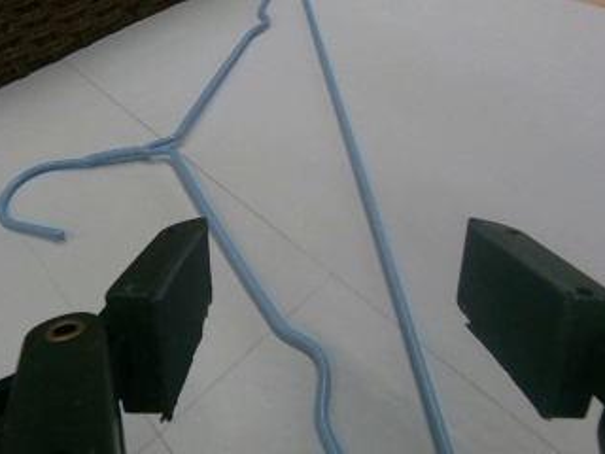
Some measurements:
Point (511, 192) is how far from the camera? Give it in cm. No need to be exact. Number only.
20
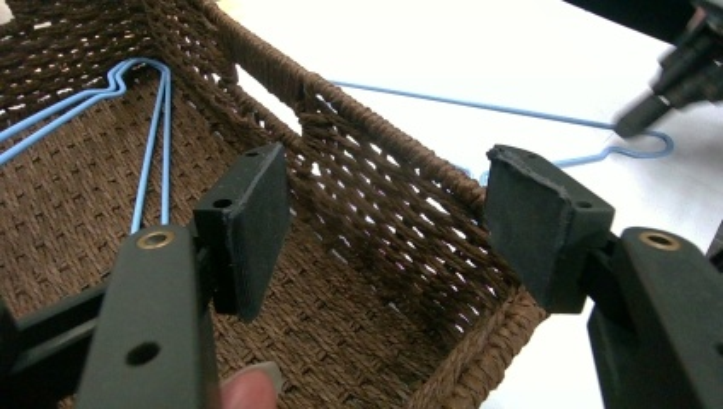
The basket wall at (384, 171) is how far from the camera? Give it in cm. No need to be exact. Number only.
18
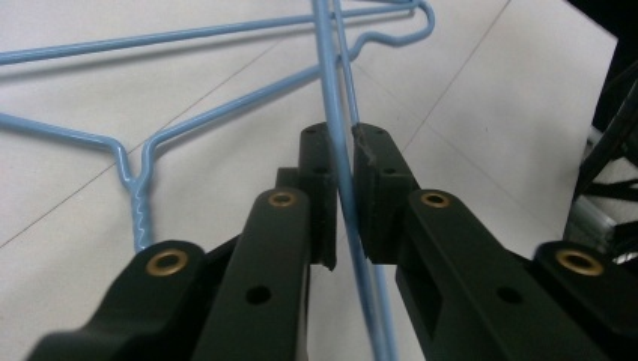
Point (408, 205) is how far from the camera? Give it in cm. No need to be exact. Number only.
8
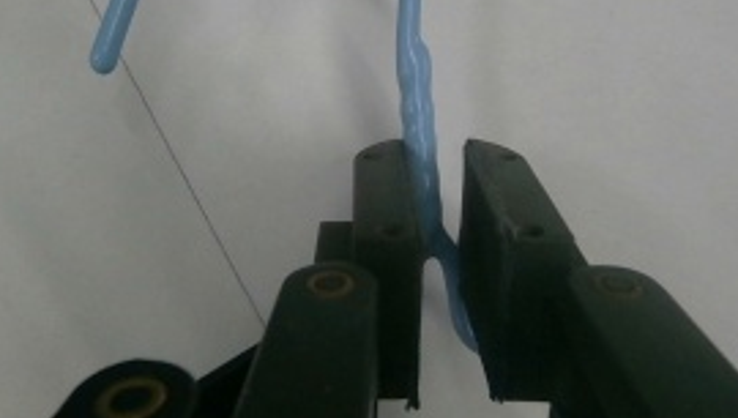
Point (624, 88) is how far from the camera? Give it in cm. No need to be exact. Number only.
13
